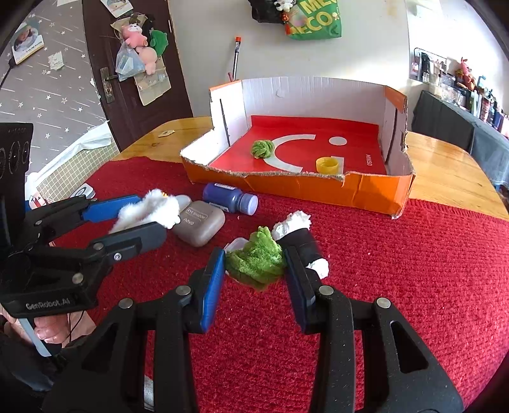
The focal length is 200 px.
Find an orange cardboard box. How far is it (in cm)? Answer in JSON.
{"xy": [304, 96], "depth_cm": 31.6}
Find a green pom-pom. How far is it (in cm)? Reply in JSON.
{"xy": [262, 148], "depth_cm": 27.9}
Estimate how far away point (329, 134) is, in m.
0.329
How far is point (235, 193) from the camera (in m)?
0.203
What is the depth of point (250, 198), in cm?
19.9
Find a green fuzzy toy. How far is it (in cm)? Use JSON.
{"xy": [257, 266], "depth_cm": 10.7}
